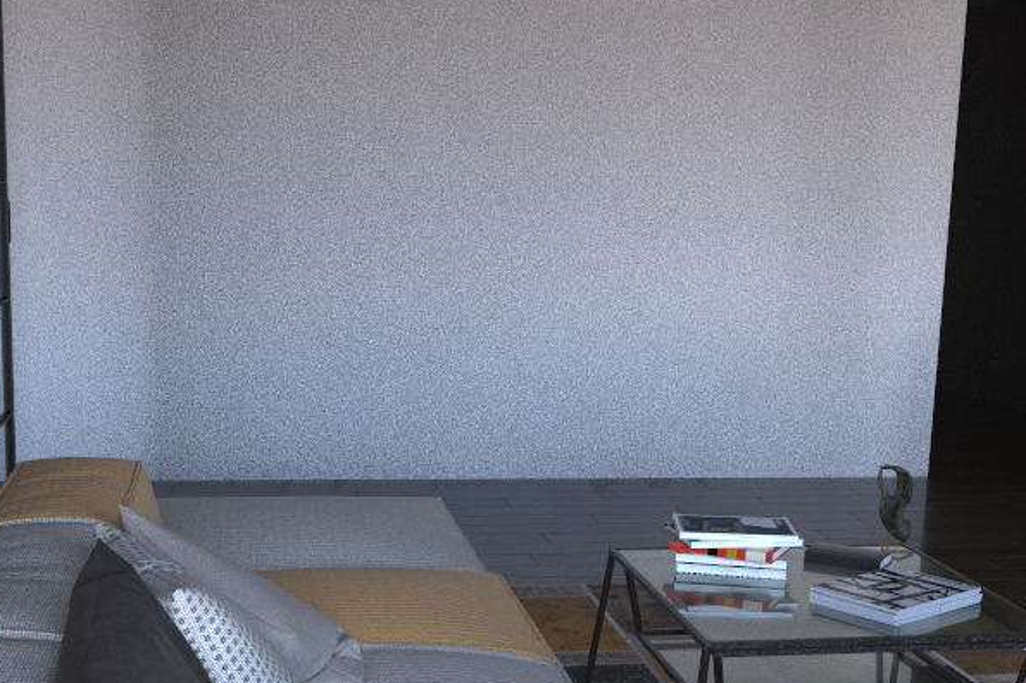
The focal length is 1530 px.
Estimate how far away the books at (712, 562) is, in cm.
350.9
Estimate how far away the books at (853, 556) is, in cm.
358.7
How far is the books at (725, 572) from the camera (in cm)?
351.3
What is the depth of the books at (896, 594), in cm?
324.6
